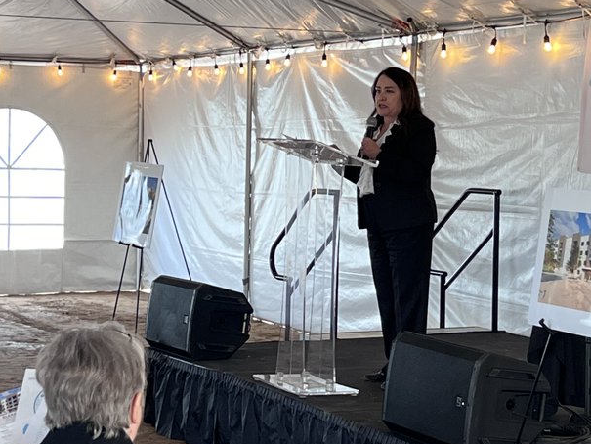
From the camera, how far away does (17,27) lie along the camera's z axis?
1084 cm

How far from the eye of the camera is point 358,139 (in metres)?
8.97

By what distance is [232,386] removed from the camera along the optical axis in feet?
18.0

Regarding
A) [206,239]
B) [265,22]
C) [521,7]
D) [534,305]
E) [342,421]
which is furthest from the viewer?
[206,239]

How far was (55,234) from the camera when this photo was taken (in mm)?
12370

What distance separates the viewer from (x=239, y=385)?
5.44 m

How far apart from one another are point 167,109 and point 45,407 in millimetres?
9790

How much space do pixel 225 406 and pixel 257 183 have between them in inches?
194

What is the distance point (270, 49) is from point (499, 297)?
3679 mm

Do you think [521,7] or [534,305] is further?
[521,7]

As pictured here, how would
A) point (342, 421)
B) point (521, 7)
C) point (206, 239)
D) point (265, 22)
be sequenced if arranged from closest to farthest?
point (342, 421), point (521, 7), point (265, 22), point (206, 239)

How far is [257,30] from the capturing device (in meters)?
9.68

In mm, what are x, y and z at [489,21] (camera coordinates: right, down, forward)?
(1289, -1331, 7568)

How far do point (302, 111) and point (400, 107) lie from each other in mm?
4777

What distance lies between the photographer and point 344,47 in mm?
9078

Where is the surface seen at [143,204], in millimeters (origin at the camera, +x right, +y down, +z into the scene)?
(-1306, -147, 9820)

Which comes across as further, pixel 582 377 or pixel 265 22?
pixel 265 22

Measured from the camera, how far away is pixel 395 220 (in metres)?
5.00

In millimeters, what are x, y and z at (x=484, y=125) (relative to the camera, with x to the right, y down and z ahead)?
(1271, -649, 7704)

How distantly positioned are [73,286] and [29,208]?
0.96m

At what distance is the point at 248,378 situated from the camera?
5.44 metres

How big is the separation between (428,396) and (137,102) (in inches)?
350

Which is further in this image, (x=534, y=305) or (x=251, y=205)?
(x=251, y=205)
